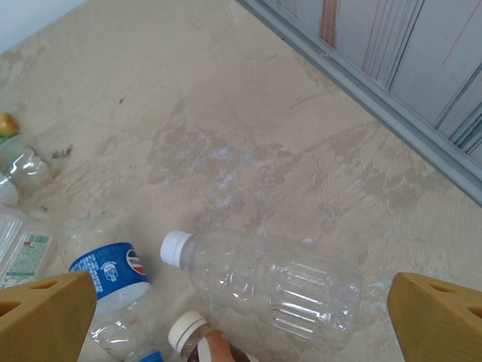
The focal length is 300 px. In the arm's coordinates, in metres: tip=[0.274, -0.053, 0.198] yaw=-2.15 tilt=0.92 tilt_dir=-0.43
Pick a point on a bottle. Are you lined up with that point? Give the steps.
Bottle: at (306, 294)
Spot straight below the gripper: (277, 304)
Gap right in the picture ≈ 0.021 m
Gap up in the picture ≈ 0.006 m
Picture right, in the arm's axes = (cos(yaw), sin(yaw)) = (cos(-2.15), sin(-2.15)) = (-0.547, -0.837)
Picture up, in the arm's axes = (-sin(yaw), cos(yaw)) = (0.837, -0.547)
Move = gap right · picture right + gap up · picture up = 0.021 · (-0.547, -0.837) + 0.006 · (0.837, -0.547) = (-0.006, -0.021) m
New position = tip + move = (0.274, -0.053) + (-0.006, -0.021) = (0.268, -0.074) m
Distance to move = √((-0.006)² + (-0.021)²) = 0.022 m
Lined up (within 0.02 m)? 0.022 ≥ 0.02, so no
